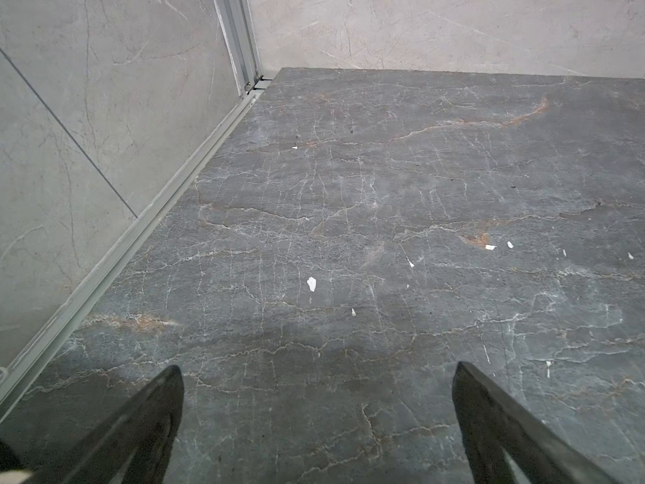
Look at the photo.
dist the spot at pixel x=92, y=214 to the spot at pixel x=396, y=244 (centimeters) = 28.2
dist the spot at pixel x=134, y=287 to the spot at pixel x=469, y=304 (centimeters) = 23.0
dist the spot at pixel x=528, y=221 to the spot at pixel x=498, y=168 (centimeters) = 5.7
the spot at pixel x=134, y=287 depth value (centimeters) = 19.6
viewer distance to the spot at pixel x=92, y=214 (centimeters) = 25.5
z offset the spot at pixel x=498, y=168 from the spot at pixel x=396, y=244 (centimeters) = 3.7
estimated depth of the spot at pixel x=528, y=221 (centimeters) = 20.3
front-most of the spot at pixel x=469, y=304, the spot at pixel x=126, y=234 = spot at pixel x=469, y=304
